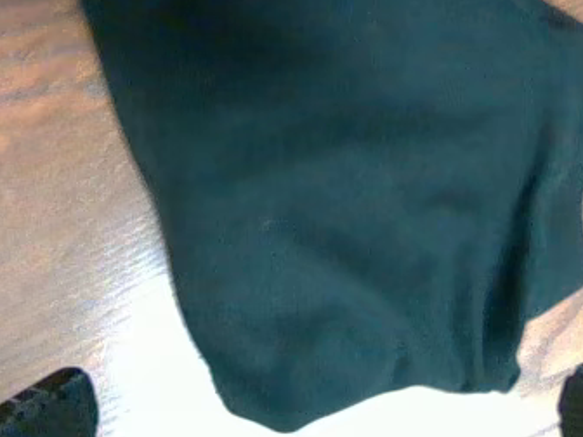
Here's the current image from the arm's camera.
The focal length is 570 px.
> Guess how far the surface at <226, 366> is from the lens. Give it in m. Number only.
0.234
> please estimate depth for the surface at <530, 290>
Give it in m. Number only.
0.268
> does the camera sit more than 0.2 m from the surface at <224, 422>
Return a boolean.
true
